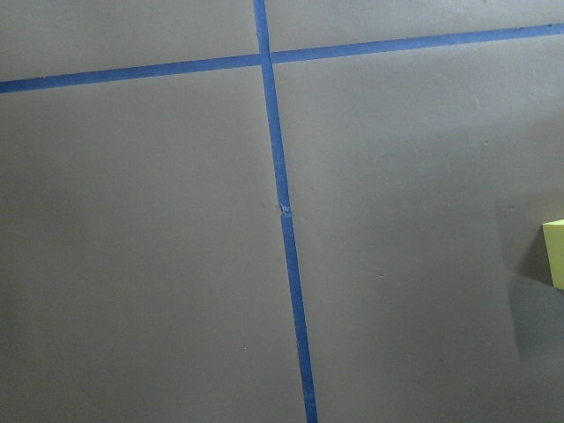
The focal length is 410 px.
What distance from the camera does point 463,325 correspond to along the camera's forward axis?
36.7 cm

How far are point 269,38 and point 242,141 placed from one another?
0.093m

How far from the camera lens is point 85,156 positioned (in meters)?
0.346

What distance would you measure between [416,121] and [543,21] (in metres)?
0.153

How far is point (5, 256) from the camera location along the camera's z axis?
1.120 ft

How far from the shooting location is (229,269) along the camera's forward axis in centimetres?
35.4

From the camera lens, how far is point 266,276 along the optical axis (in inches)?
14.01

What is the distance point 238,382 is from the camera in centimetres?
35.3

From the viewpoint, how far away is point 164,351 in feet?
1.147

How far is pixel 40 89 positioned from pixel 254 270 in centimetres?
23.6

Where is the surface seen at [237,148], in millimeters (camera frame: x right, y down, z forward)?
(-39, -57, 355)

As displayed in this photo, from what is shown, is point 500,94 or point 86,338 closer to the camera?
point 86,338

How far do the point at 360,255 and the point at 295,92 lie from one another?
15.4cm

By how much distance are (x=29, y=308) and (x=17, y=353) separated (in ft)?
0.128

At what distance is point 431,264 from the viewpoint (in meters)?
0.365

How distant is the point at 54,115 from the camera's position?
13.56 inches

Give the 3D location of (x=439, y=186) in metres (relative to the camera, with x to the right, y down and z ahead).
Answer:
(0.140, -0.025, 0.366)

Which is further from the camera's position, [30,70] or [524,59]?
[524,59]

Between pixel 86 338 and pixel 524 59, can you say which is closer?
pixel 86 338

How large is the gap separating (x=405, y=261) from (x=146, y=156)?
0.798ft

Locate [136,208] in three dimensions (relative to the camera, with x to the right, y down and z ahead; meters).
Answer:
(-0.124, -0.005, 0.349)
